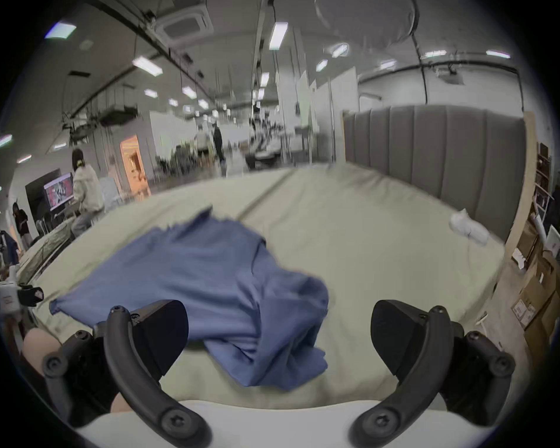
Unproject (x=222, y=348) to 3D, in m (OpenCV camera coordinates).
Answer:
(-0.064, 0.138, 0.145)

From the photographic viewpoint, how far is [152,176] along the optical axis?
5.670 metres

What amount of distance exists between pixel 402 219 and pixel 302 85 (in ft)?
13.853

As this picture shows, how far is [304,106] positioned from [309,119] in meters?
0.521

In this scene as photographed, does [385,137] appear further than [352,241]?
Yes

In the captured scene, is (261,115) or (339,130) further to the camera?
(261,115)

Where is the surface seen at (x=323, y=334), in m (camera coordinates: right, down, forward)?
(0.053, 0.132, 0.168)

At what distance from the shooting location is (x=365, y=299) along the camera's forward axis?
0.656 ft

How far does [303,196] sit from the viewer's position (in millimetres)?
560

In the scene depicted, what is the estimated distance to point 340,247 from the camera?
0.306 meters

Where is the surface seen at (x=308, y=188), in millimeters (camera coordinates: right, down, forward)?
(110, -139, 635)

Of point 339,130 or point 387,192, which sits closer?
point 387,192

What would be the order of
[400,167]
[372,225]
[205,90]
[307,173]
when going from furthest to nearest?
[205,90], [307,173], [400,167], [372,225]

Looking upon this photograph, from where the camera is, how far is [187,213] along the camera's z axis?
55.5cm

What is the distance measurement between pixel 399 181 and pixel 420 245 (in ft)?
1.592

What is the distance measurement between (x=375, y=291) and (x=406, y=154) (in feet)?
2.170

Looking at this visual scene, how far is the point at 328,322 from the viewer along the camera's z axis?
0.595ft

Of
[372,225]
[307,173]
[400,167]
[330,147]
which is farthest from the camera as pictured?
[330,147]

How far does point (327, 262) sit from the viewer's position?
0.277 meters

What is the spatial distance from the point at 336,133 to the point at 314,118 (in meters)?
0.687

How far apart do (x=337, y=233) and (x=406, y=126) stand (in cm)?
60.8

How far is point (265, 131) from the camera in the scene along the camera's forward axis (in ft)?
11.934

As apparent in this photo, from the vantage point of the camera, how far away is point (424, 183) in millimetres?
491
